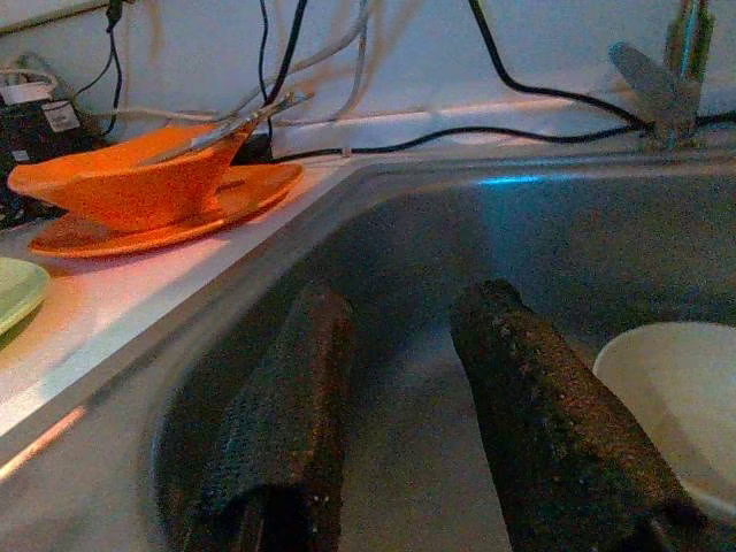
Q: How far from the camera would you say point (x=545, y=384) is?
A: 65 millimeters
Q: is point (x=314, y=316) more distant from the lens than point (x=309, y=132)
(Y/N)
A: N
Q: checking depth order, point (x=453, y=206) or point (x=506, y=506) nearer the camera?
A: point (x=506, y=506)
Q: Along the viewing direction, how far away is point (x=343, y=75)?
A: 465 millimeters
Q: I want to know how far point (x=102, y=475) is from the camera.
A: 151 millimeters
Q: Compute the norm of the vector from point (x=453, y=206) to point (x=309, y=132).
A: 212 millimeters
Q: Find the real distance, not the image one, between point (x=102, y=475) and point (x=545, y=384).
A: 150 millimeters
